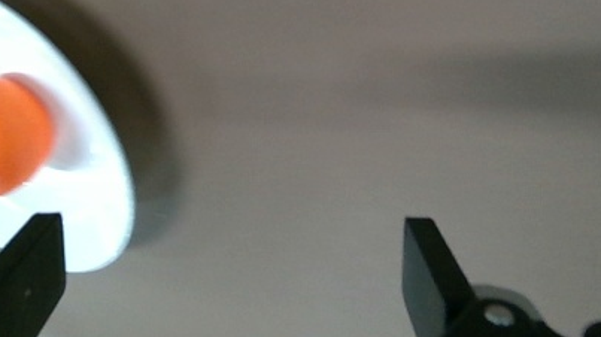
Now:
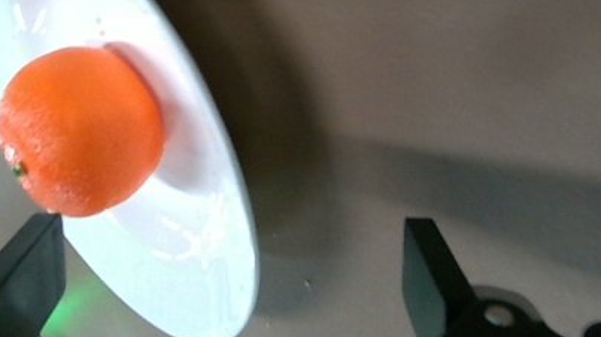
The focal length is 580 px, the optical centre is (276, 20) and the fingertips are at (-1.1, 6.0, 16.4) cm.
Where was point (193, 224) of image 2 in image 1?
[73, 192]
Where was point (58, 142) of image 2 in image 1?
out of view
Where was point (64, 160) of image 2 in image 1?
out of view
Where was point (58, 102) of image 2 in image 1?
out of view
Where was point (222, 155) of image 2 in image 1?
[108, 135]
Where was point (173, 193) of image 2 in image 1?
[58, 172]
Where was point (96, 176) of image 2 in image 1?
[14, 165]
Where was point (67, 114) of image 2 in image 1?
out of view
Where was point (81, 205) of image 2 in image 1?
[4, 186]
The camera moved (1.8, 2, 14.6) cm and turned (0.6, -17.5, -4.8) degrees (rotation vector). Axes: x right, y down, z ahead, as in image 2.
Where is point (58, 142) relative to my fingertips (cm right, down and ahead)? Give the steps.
Same point in image 1: out of view, so can't triangulate
Depth by eye ~ 22.4 cm
Right of the camera = (x - centre x) * depth / focal length = (58 - 276) * 22.4 / 580 = -8.4 cm
Down from the camera = (y - centre y) * depth / focal length = (142 - 20) * 22.4 / 580 = 4.7 cm
From the fingertips = (right, down, depth) - fingertips = (-8.4, 4.7, 22.4) - (-1.1, 6.0, 16.4) = (-7.3, -1.3, 6.0) cm
Is that point where the fingertips would close? no
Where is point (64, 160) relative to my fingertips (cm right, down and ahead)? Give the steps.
Same point in image 1: out of view, so can't triangulate
Depth by eye ~ 22.5 cm
Right of the camera = (x - centre x) * depth / focal length = (64 - 276) * 22.5 / 580 = -8.2 cm
Down from the camera = (y - centre y) * depth / focal length = (160 - 20) * 22.5 / 580 = 5.4 cm
From the fingertips = (right, down, depth) - fingertips = (-8.2, 5.4, 22.5) - (-1.1, 6.0, 16.4) = (-7.1, -0.6, 6.1) cm
Is that point where the fingertips would close? no
